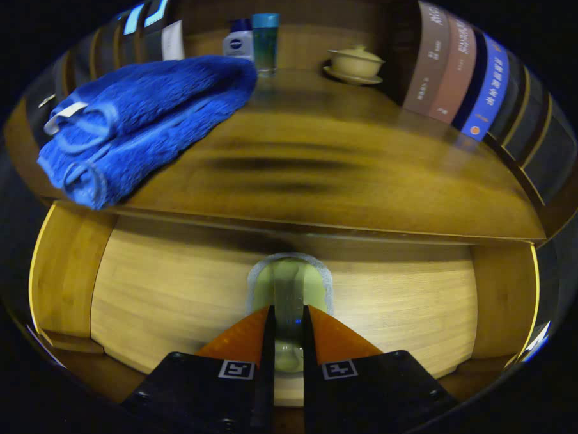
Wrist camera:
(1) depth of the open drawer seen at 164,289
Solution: 6.7 in
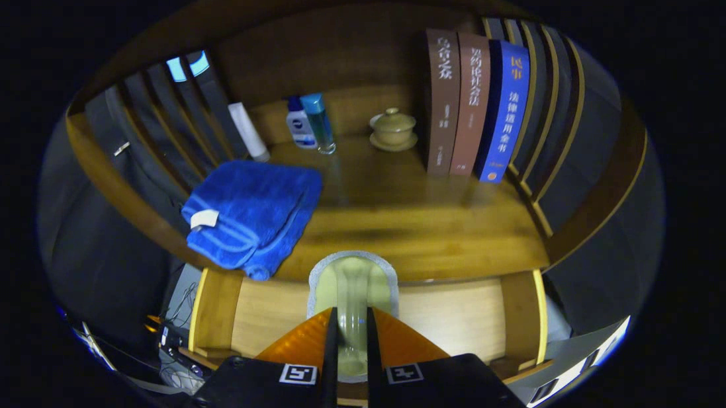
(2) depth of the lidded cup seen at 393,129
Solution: 13.3 in
